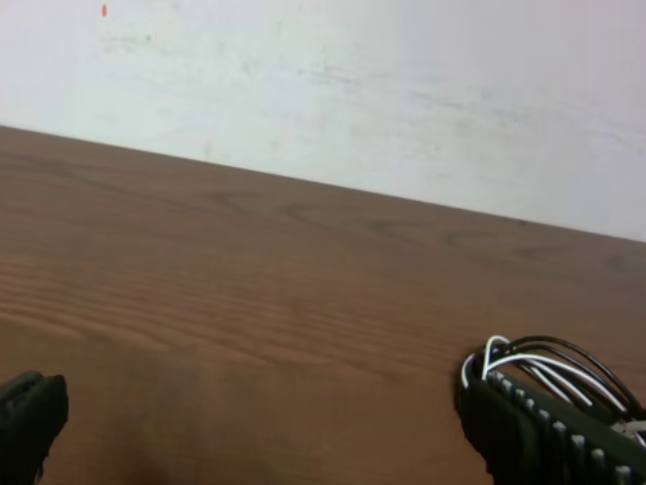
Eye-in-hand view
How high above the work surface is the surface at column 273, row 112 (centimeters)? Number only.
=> 8.5
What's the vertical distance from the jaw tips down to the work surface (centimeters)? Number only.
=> 16.6
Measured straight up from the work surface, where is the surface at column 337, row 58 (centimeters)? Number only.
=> 16.5
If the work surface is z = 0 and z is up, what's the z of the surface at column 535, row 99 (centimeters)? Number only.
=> 16.7
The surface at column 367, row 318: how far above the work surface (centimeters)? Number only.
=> 0.0
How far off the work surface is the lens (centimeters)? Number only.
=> 24.4
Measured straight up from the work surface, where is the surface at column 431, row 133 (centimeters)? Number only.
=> 9.9
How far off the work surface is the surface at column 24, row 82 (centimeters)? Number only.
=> 6.4
